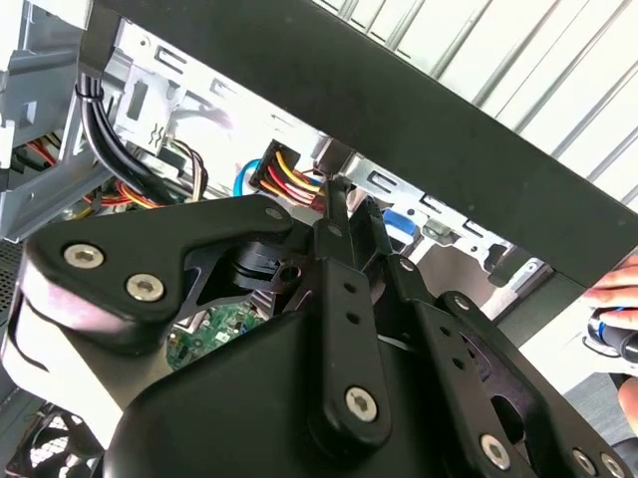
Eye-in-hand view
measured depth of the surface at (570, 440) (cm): 8
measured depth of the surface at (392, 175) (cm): 16
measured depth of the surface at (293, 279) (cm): 12
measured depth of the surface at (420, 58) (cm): 29
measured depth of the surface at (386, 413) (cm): 7
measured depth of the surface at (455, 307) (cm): 12
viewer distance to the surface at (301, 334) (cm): 8
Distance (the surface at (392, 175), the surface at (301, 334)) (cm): 9
